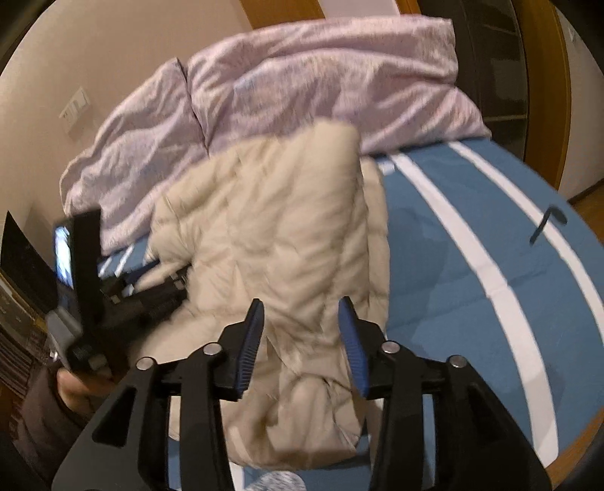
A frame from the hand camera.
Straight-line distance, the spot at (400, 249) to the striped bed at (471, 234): 3.5 inches.
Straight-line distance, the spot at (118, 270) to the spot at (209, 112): 16.8 inches.
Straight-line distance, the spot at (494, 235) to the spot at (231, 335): 10.7 inches.
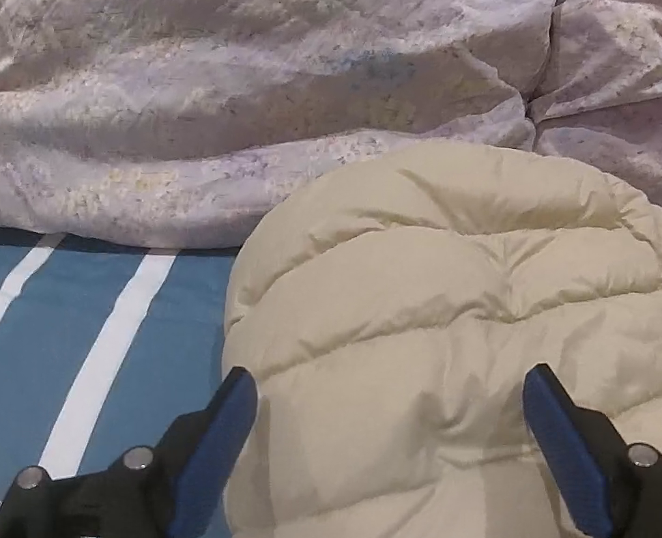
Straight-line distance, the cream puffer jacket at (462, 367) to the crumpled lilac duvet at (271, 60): 9.3 inches.
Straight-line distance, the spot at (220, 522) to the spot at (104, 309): 6.8 inches.
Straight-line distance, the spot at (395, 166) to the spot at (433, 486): 5.2 inches.
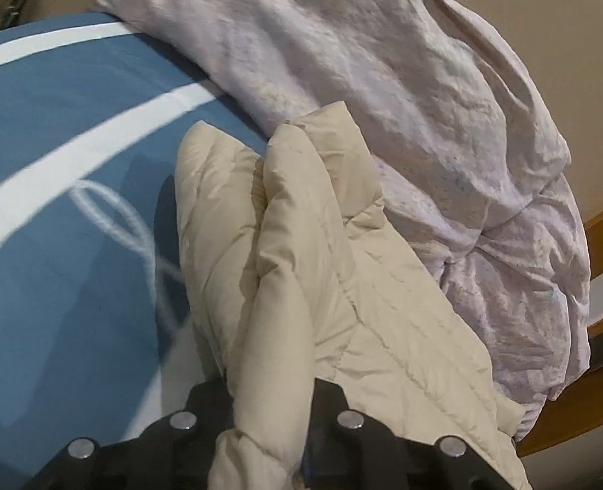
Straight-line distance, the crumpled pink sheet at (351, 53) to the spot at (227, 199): 11.4 inches.
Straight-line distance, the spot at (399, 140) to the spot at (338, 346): 11.4 inches.
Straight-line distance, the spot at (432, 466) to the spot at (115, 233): 7.2 inches.
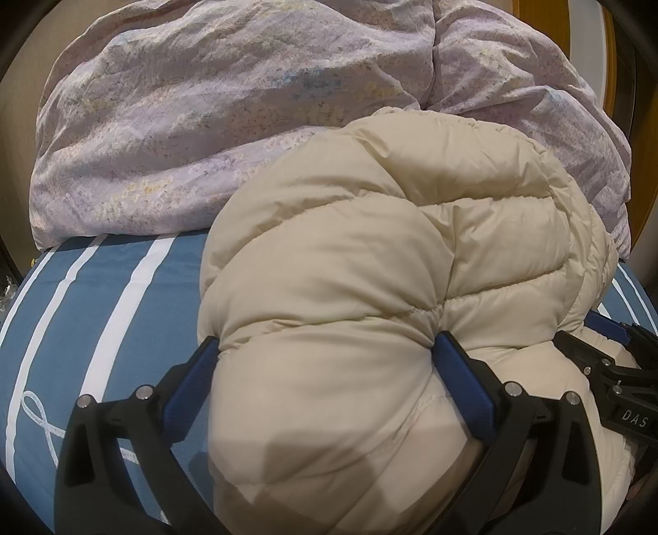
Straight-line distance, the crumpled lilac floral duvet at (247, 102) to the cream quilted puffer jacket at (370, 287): 8.1 inches.
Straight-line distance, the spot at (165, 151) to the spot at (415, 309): 10.3 inches.
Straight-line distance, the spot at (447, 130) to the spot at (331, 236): 3.3 inches.
